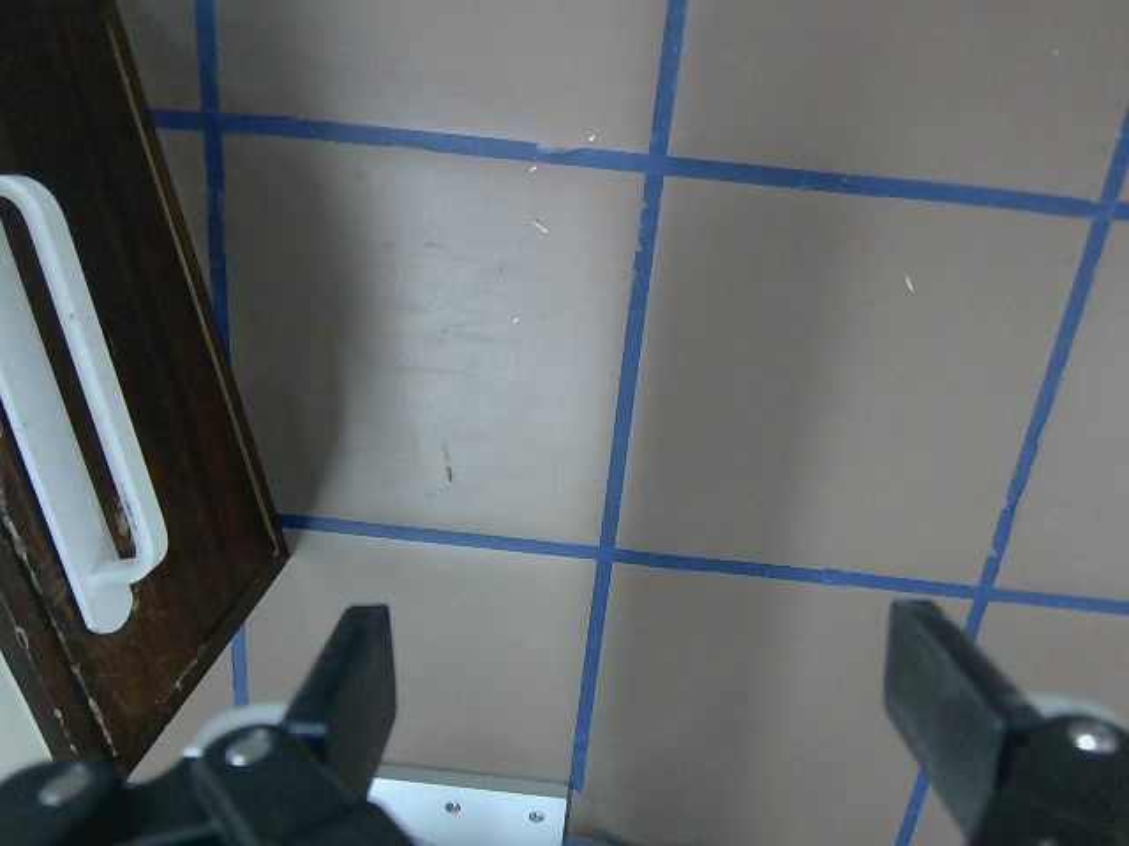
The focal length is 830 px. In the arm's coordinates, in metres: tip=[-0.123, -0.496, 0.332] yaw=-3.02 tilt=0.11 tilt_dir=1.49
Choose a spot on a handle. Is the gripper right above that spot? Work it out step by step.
Handle: at (99, 577)
Going straight down, the gripper lands at: (624, 310)
Offset right in the picture ≈ -0.216 m
Offset up in the picture ≈ -0.076 m
Picture right, in the arm's axes = (cos(yaw), sin(yaw)) = (cos(-3.02), sin(-3.02)) = (-0.993, -0.121)
Picture up, in the arm's axes = (-sin(yaw), cos(yaw)) = (0.121, -0.993)
Move = offset right × picture right + offset up × picture up = -0.216 × (-0.993, -0.121) + (-0.076) × (0.121, -0.993) = (0.205, 0.102) m
Target = tip + move = (-0.123, -0.496) + (0.205, 0.102) = (0.082, -0.394) m
Length of the move = √(0.205² + 0.102²) = 0.229 m
Lined up (within 0.02 m)? 0.229 ≥ 0.02, so no
